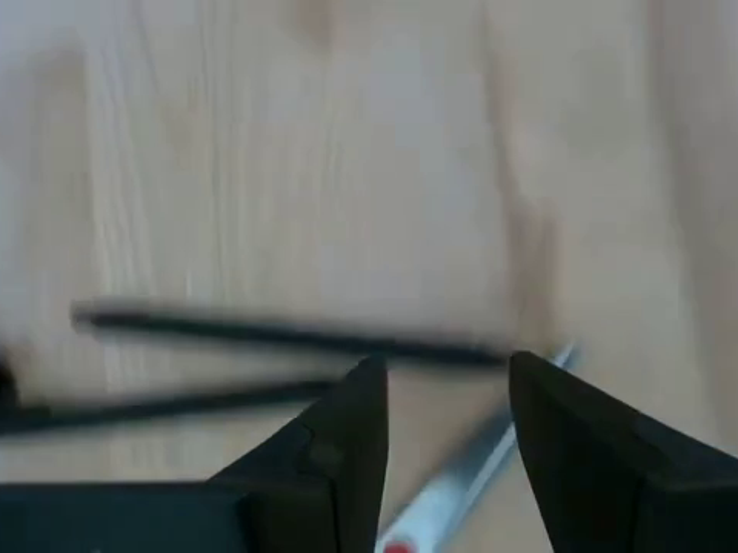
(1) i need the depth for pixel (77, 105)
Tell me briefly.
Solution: I'd estimate 18.3 cm.
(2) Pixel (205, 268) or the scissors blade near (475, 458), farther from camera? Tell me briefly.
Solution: Farther: pixel (205, 268)
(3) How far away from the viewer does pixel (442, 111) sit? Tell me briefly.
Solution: 15.2 cm.
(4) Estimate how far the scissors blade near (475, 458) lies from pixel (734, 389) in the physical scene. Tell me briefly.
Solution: The distance is about 7.3 cm.
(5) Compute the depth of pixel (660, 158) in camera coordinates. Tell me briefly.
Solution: Depth: 13.7 cm.
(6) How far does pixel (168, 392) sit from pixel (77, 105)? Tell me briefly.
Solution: The distance is about 10.7 cm.
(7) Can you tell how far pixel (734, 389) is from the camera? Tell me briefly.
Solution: The depth is 12.8 cm.
